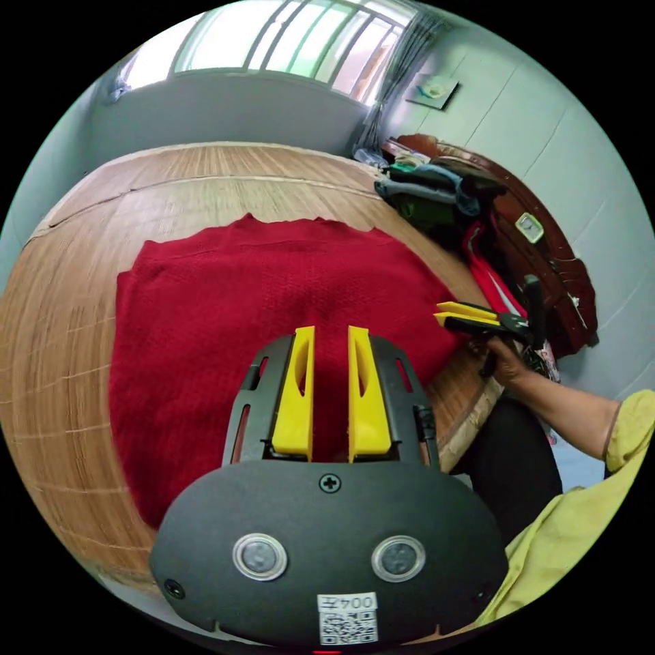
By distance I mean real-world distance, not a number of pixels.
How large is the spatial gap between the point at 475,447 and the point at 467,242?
3.339 ft

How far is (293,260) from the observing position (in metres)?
0.301

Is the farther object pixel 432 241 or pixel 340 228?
pixel 432 241

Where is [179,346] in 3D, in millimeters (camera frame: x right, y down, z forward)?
(-162, 13, 172)

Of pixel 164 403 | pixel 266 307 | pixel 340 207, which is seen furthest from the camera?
pixel 340 207

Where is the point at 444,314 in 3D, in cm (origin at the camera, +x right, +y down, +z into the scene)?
(22.2, -3.8, 33.0)

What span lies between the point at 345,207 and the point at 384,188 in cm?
45.8

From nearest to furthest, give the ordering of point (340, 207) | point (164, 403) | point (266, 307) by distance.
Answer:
point (164, 403), point (266, 307), point (340, 207)

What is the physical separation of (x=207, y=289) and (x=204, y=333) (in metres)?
0.069

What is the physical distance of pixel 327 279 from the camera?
0.292m

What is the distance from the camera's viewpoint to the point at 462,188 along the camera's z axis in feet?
2.075

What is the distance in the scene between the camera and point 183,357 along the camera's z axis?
0.168 metres

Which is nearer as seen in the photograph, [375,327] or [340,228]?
[375,327]

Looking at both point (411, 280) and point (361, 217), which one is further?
point (361, 217)

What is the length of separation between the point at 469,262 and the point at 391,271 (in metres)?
0.804

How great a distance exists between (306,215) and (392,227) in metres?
0.364

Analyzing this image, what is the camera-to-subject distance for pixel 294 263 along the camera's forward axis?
0.295m

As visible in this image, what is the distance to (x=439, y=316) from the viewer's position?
0.329 meters

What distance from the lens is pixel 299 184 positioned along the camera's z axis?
1.927 ft

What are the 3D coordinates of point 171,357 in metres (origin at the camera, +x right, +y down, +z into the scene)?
(-0.166, 0.024, 0.162)

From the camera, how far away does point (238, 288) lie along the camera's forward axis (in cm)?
23.4

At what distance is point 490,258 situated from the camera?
788 mm

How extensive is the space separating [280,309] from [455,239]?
1069 mm
